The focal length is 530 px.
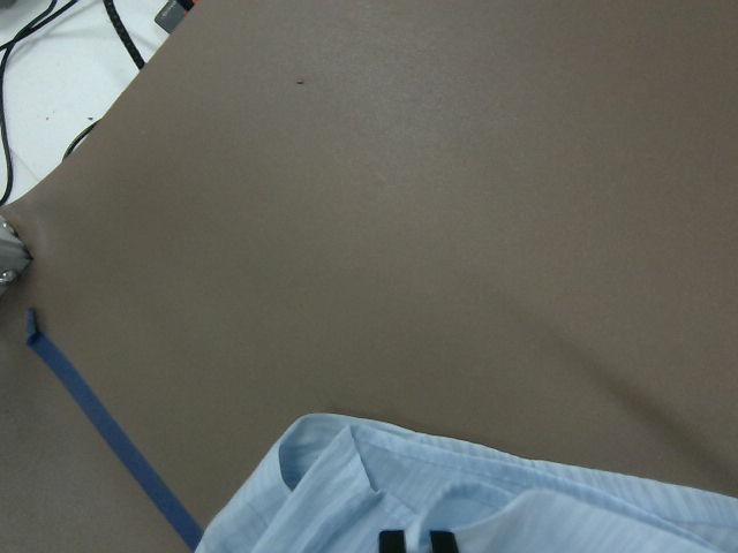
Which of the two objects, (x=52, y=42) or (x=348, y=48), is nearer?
(x=348, y=48)

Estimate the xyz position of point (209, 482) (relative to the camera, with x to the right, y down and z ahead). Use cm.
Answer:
(-7.2, 9.3, 23.9)

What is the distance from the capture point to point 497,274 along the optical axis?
0.221m

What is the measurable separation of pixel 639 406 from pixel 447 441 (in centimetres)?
7.4

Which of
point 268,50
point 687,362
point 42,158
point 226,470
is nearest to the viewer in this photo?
point 687,362

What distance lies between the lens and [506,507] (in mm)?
193

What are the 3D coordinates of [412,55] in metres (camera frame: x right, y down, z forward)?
(0.019, -0.101, 0.245)

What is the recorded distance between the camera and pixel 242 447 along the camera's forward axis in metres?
0.237

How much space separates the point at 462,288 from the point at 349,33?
13.4 cm

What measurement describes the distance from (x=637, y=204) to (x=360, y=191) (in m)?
0.114

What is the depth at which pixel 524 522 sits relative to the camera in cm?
19.0

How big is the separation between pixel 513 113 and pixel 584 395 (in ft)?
0.394

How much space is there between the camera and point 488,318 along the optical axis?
8.64 inches

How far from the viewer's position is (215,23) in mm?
276

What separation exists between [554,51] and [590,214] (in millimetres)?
74

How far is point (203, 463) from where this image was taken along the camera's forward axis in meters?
0.240

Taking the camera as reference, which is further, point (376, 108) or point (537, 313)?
point (376, 108)

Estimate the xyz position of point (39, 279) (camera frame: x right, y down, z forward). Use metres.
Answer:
(-0.172, 0.002, 0.277)

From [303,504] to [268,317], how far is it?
3.18 inches

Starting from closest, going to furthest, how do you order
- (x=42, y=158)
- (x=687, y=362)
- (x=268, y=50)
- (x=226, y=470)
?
(x=687, y=362) < (x=226, y=470) < (x=268, y=50) < (x=42, y=158)

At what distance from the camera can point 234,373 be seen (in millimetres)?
242

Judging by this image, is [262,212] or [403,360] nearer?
[403,360]

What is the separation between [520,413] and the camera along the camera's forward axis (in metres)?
0.211
